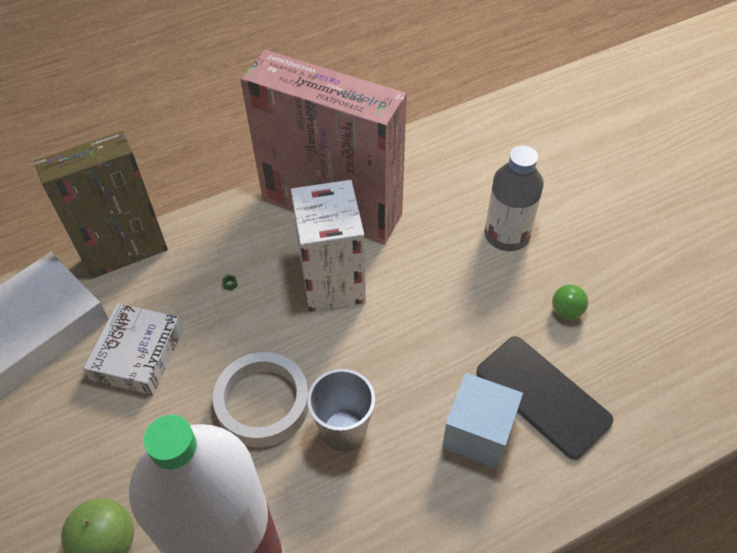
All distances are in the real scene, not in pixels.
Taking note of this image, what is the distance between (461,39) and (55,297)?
69.86 inches

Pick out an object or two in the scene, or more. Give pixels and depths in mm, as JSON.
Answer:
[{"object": "cup", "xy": [342, 407], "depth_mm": 827}, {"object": "ball", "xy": [570, 302], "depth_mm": 870}]

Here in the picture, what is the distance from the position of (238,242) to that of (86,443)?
294mm

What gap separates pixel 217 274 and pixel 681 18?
2.02 m

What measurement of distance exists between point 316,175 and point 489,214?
0.21m

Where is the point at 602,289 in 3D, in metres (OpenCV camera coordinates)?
(0.274, 0.015, 0.923)

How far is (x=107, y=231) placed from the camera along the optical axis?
2.927 ft

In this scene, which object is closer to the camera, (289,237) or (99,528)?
(99,528)

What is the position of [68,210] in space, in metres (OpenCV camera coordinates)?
(-0.320, -0.070, 0.843)

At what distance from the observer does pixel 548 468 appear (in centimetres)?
79.9

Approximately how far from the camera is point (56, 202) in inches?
32.57

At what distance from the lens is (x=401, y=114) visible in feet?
2.75

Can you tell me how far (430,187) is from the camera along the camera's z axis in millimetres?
1016

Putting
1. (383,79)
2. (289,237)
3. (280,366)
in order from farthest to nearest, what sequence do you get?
(383,79), (289,237), (280,366)

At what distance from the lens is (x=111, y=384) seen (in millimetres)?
856

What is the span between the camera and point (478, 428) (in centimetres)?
76.0

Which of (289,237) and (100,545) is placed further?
(289,237)

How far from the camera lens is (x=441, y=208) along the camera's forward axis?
996 millimetres
